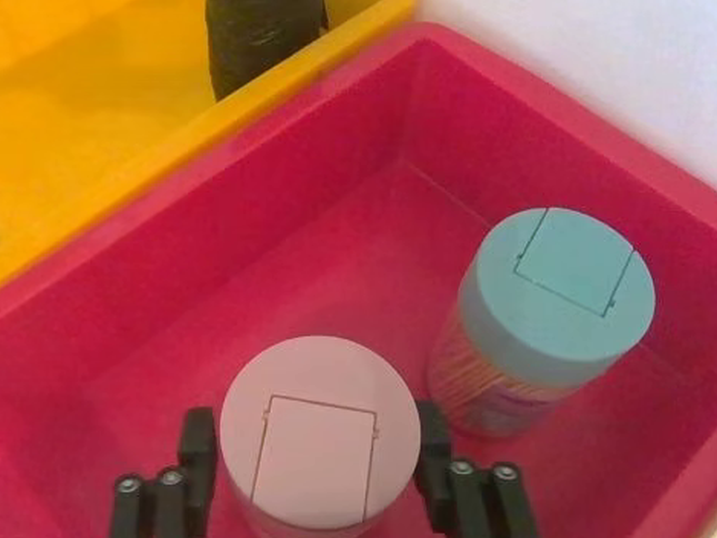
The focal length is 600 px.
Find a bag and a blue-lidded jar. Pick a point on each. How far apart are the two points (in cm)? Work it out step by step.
Bag: at (257, 2), depth ≈ 22.3 cm
Blue-lidded jar: at (546, 323), depth ≈ 16.0 cm
Offset across the image ≈ 14.4 cm
Depth offset = 22.3 − 16.0 = 6.3 cm
Total distance = √(offset across the image² + depth offset²) = √(14.4² + 6.3²) = 15.7 cm
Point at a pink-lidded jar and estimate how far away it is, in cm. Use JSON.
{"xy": [318, 459], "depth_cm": 14.3}
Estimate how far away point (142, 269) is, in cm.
21.2
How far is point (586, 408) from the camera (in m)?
0.229
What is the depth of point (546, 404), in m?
0.187
